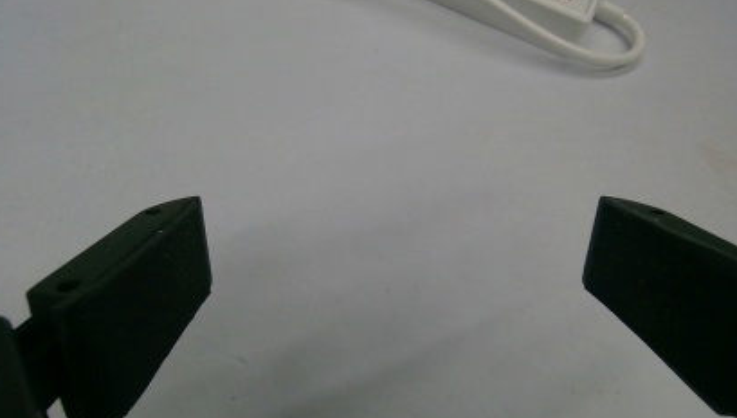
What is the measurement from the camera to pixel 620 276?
0.084 m

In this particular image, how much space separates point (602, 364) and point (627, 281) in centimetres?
7.0

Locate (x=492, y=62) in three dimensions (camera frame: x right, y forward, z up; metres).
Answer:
(0.072, 0.226, 0.085)

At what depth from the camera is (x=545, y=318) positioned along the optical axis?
14.1 centimetres

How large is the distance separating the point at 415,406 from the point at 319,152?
105 mm

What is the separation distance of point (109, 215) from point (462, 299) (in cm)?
13.0

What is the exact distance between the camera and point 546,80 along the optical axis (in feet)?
0.731

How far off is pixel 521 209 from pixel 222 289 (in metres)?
0.123

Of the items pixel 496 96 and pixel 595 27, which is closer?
pixel 496 96

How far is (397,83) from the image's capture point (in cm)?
20.3

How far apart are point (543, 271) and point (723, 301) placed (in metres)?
0.089

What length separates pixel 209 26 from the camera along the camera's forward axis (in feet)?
0.686

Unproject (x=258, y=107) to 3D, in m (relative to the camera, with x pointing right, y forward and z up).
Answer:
(-0.051, 0.180, 0.047)

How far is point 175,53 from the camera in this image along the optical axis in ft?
0.634

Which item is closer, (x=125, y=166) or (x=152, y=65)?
(x=125, y=166)

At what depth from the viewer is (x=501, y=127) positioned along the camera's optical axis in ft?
0.640

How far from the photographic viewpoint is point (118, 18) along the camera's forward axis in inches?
7.96

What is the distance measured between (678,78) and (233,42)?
26.9 cm

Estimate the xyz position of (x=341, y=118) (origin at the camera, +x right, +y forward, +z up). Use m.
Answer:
(-0.013, 0.184, 0.043)

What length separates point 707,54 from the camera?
10.42 inches

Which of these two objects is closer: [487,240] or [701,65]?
[487,240]

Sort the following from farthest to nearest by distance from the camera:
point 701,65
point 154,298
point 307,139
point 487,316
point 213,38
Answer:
point 701,65
point 213,38
point 307,139
point 487,316
point 154,298

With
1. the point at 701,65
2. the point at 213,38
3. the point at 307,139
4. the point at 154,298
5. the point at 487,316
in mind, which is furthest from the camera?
the point at 701,65
